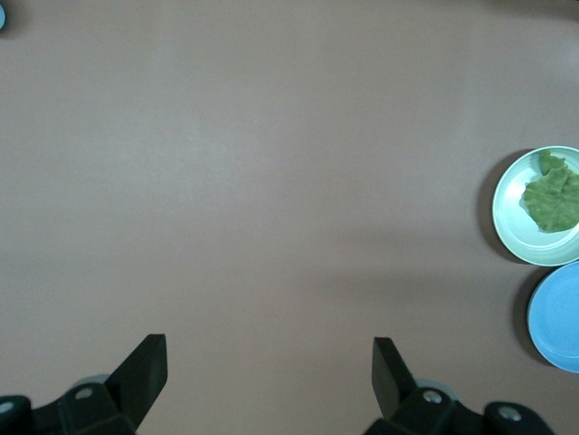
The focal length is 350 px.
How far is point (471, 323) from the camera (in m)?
0.61
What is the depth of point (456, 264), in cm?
60.4
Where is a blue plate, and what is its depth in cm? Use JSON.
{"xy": [554, 307], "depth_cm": 60.2}
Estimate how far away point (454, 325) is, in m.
0.61
